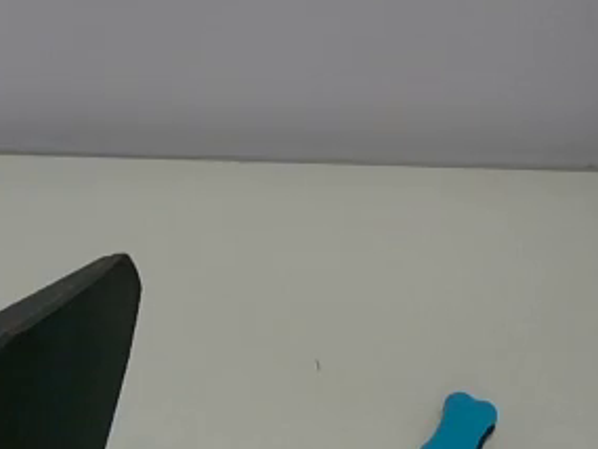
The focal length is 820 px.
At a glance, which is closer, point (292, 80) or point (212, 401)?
point (212, 401)

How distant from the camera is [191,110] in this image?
0.905 metres

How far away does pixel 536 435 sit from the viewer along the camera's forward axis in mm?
611

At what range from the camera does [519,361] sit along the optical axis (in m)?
0.667

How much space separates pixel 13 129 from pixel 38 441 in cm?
89.4

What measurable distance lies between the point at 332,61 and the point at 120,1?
0.223 metres

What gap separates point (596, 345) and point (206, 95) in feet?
1.565

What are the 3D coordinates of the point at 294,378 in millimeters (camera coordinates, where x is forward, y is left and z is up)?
(667, 2, -123)

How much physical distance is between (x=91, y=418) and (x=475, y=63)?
2.472 feet

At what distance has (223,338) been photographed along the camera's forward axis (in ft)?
2.319

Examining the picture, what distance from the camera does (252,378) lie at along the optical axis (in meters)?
0.670

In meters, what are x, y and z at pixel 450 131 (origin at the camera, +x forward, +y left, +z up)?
(0.882, -0.166, 0.102)

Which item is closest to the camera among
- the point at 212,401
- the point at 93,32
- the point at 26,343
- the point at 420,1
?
the point at 26,343

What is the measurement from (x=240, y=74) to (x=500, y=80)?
275 mm

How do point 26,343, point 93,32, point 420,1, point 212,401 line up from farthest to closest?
point 93,32
point 420,1
point 212,401
point 26,343

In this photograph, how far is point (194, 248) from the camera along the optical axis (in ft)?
2.626

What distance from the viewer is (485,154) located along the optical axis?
0.893 meters

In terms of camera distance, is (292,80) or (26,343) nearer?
(26,343)

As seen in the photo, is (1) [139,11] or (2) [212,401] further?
(1) [139,11]

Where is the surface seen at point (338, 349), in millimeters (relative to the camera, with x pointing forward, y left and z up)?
(688, -34, -103)

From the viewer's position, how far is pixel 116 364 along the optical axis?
0.484 ft

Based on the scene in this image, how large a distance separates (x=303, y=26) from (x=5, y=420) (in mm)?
760

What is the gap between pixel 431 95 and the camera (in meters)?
0.858
